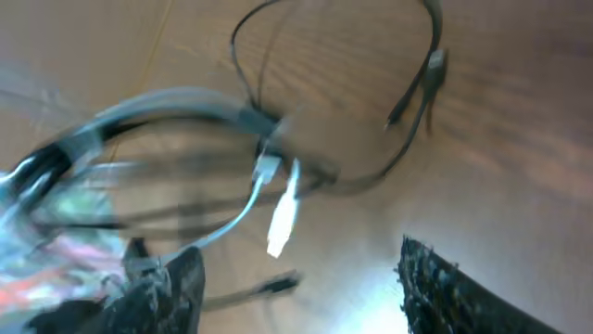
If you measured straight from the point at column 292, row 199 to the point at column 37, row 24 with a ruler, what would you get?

738 mm

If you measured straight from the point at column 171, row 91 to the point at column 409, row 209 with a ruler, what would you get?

587 mm

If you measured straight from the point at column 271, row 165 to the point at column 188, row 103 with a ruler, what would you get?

301 mm

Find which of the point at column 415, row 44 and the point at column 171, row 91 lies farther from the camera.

the point at column 171, row 91

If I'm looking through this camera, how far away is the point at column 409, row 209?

252 mm

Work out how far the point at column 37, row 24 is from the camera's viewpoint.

662 mm

